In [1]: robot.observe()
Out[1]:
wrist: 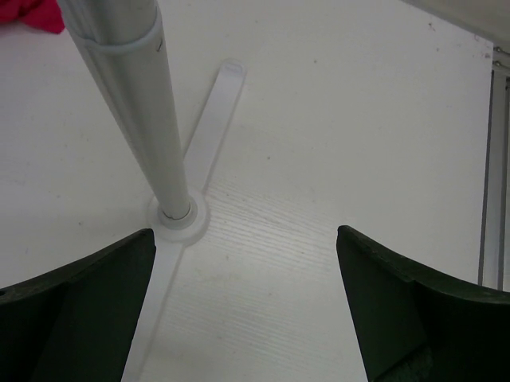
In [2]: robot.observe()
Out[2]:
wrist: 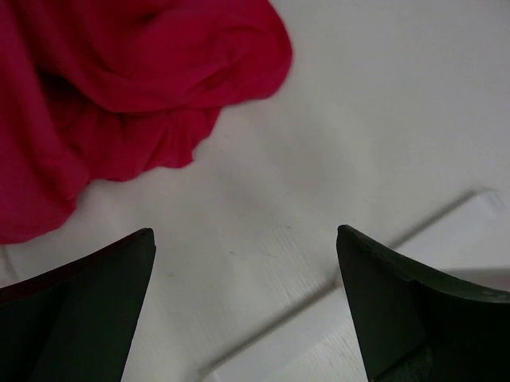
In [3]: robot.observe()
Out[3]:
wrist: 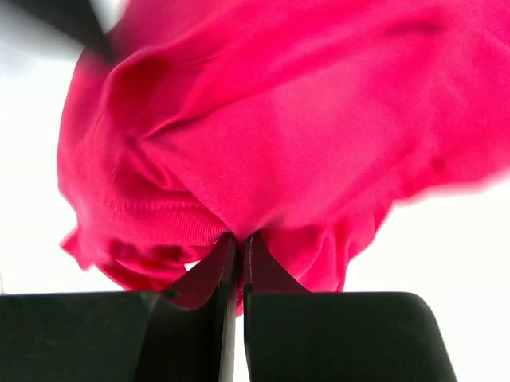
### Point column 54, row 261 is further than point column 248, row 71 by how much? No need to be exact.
8 centimeters

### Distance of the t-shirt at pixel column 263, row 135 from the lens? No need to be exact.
14 centimeters

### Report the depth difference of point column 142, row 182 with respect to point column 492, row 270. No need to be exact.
-4 centimeters

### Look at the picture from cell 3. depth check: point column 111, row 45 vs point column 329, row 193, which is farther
point column 329, row 193

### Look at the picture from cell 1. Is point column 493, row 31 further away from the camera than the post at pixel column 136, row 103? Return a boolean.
true

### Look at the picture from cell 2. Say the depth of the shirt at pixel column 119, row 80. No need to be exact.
26 centimeters

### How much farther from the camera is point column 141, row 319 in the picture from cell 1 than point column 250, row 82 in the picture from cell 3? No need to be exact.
13 centimeters

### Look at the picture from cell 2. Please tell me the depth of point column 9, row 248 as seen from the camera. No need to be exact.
28 centimeters

